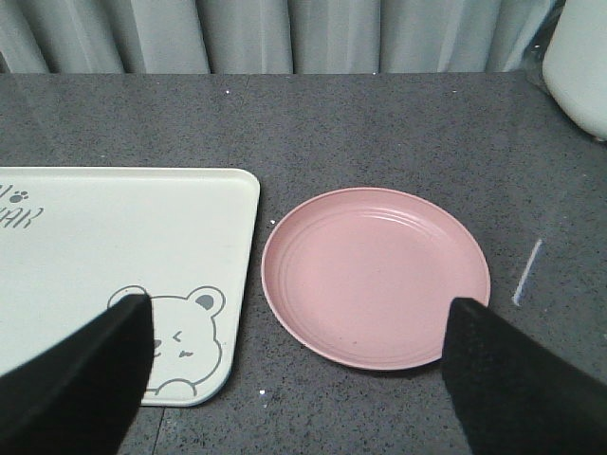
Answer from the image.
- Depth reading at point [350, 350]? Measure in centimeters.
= 38.1
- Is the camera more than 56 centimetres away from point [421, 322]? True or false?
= false
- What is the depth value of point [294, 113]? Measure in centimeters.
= 64.5
